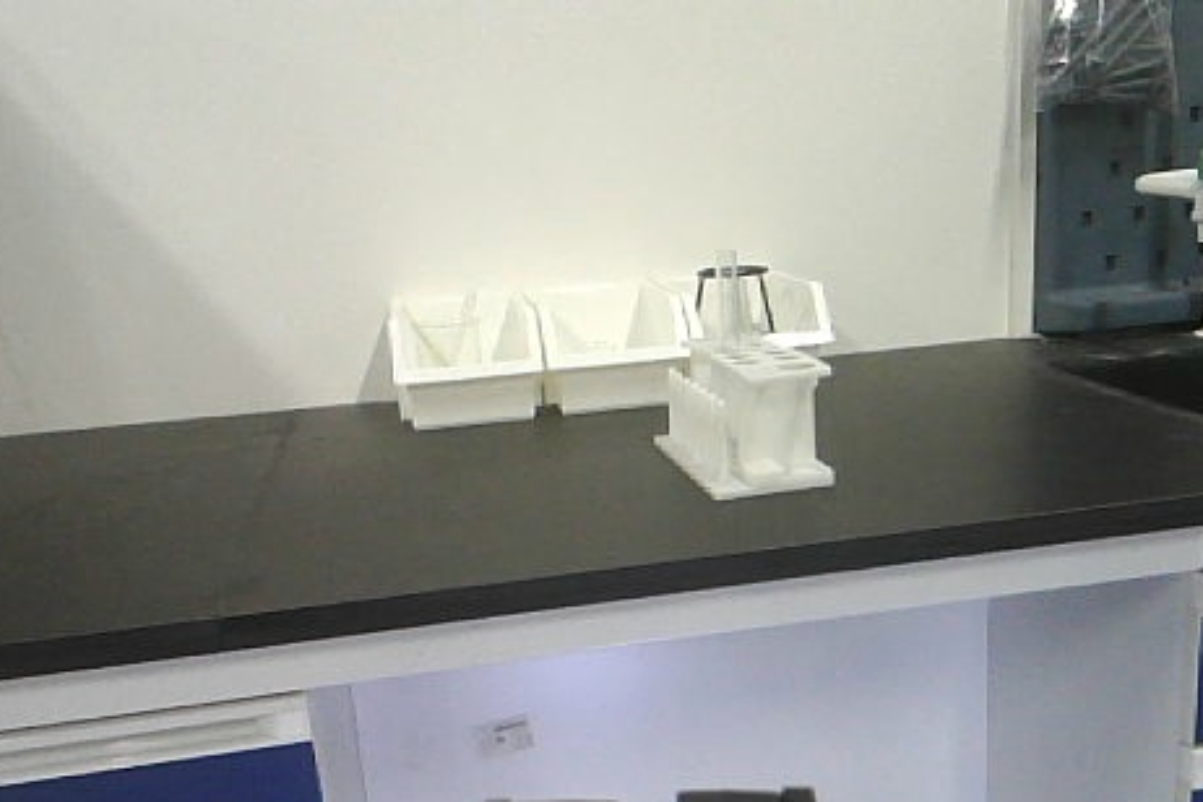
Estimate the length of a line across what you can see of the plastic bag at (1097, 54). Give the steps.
Actual size ≈ 15.6 cm
Edges: (1042, 54), (1173, 54)
Size in the image = 1173 - 1042 = 131 px
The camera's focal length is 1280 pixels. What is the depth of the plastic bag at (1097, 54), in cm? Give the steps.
Depth = focal length · actual size / size in the image = 1280 · 15.6 / 131 = 152.4 cm
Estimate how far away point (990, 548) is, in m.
0.91
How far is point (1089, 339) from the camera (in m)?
1.55
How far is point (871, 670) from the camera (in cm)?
135.0
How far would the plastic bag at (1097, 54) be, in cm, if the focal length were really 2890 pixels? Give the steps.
Depth = focal length · actual size / size in the image = 2890 · 15.6 / 131 = 344.2 cm
